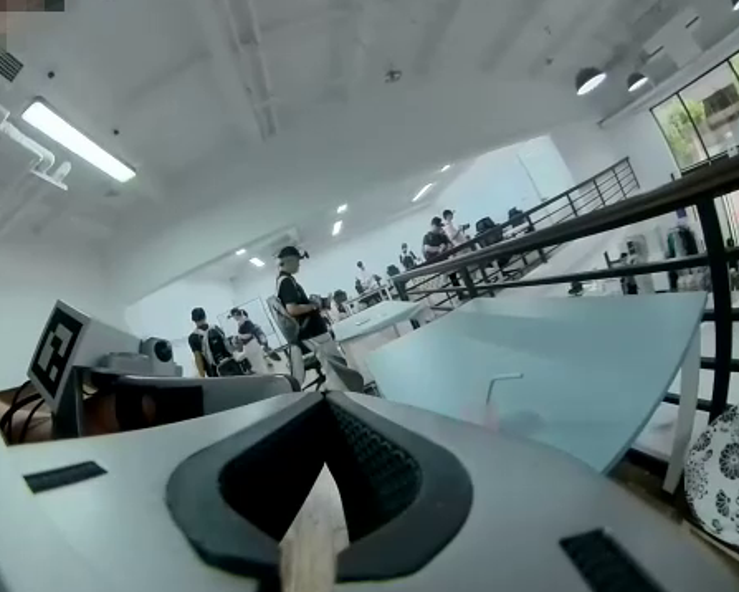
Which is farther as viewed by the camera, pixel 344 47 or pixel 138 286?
pixel 138 286

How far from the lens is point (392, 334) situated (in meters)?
3.496

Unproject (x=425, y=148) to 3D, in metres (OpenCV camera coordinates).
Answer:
(0.949, -2.289, 3.533)

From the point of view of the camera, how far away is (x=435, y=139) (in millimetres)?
3538

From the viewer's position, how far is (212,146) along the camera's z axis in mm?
2424

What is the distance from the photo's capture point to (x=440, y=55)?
2.761 metres

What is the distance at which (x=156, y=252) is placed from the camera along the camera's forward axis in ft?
8.579

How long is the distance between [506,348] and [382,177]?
10.729 ft

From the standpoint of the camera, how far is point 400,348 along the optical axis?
4.276 ft

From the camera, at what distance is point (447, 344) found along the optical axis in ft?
3.600

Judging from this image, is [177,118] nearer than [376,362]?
No

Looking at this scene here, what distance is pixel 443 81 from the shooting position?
3.256 metres

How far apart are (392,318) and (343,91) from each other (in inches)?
121.50

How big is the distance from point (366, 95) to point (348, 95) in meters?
0.325

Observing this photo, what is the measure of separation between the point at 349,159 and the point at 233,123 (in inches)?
65.05

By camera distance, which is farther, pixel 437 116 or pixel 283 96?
pixel 437 116

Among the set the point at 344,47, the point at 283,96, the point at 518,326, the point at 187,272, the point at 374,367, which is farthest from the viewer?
the point at 187,272

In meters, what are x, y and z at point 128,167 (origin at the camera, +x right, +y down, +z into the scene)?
(-2.110, -1.114, 1.400)

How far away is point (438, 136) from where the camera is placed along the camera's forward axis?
3.537 m

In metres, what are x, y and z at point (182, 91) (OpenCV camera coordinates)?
(-1.738, -1.967, 1.504)

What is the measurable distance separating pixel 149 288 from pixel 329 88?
3727 mm

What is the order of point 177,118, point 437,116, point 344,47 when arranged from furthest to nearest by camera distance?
1. point 437,116
2. point 344,47
3. point 177,118

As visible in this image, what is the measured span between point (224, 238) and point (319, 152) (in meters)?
1.804
